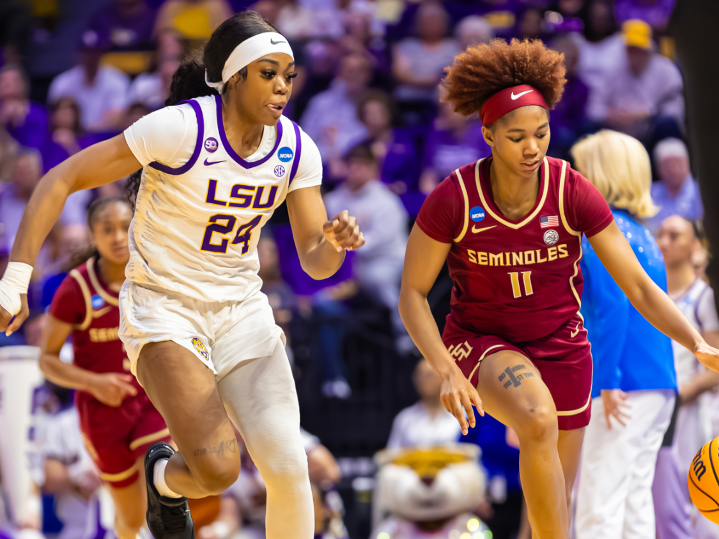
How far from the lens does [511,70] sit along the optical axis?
6.87 metres

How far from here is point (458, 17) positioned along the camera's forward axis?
59.8 feet

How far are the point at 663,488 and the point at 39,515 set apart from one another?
517 cm

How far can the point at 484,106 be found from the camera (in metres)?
6.93

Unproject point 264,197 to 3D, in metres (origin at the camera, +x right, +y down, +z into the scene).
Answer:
(-0.38, -0.29, 6.81)

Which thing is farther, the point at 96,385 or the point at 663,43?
the point at 663,43

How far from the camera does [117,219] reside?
9477 millimetres

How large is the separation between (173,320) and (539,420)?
147cm

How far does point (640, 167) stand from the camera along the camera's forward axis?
870cm

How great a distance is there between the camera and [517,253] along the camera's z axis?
677cm

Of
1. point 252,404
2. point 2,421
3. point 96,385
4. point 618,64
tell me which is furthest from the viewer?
point 618,64

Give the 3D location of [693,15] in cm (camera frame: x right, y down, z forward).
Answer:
(52, -40, 268)

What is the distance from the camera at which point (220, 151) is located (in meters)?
6.63

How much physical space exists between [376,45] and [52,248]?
456 cm

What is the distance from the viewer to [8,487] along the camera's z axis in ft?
42.4

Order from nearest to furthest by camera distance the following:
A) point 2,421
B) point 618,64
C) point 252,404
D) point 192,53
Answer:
point 252,404, point 192,53, point 2,421, point 618,64

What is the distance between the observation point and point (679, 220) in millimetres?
10929

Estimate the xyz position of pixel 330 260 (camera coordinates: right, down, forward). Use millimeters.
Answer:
(-113, -33, 6606)

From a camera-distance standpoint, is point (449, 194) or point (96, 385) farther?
point (96, 385)

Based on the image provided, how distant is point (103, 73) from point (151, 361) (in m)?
12.4

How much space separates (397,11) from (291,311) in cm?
790

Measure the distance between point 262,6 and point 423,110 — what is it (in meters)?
2.46

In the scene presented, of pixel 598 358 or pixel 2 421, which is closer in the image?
pixel 598 358
